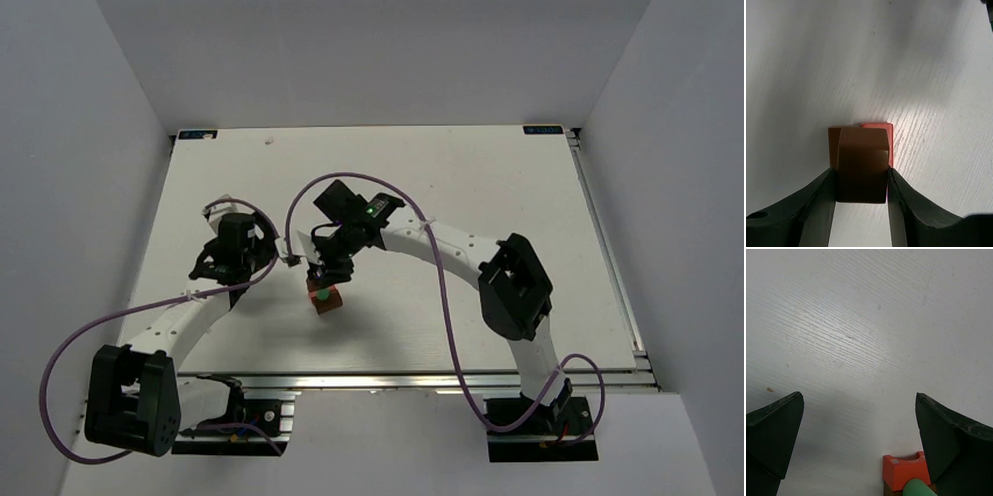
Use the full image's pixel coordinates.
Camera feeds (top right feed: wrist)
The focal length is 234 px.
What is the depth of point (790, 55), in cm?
22.9
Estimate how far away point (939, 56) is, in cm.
24.2
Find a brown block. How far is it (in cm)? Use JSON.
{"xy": [863, 167], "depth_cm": 13.8}
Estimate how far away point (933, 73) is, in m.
0.244
